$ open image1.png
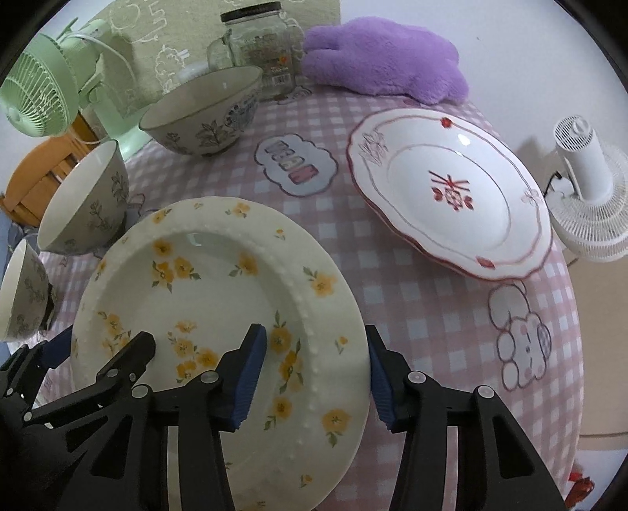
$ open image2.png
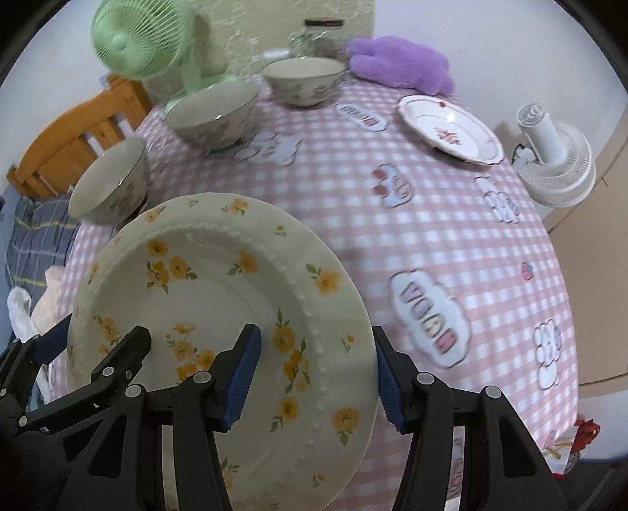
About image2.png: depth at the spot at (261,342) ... 11.7 cm
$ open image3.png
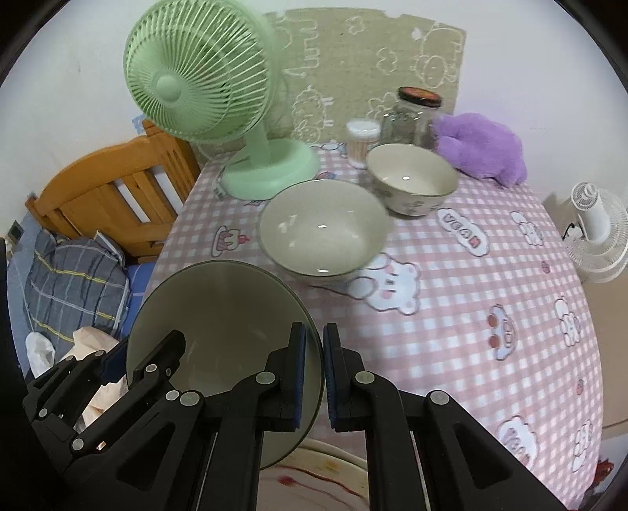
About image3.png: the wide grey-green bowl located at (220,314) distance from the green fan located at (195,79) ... 21.7 cm
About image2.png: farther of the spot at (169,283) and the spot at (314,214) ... the spot at (314,214)
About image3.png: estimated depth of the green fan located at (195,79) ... 15.7 cm
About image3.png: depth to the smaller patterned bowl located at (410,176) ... 30.8 cm
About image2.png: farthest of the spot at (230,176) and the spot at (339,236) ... the spot at (230,176)
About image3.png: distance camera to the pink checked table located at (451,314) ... 23.1 cm
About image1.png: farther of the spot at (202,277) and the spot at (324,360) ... the spot at (202,277)
